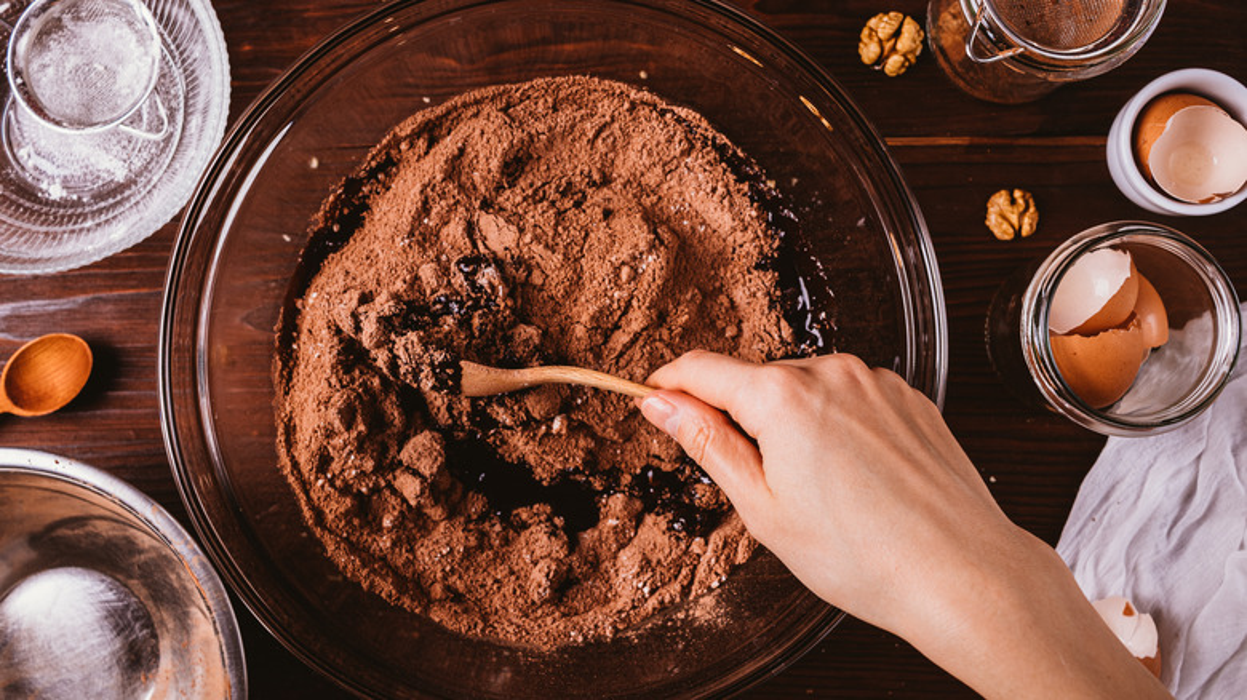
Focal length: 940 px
From the glass jar at (1163, 369) to the small wooden spoon at (537, 376) it is 304 mm.
The scene depth at the point at (227, 136) is 433 mm.
The distance between the lens and the small wooden spoon at (537, 376) is 401 mm.
From the viewpoint of this photo, the eggshell at (1100, 361) is 433 mm away.
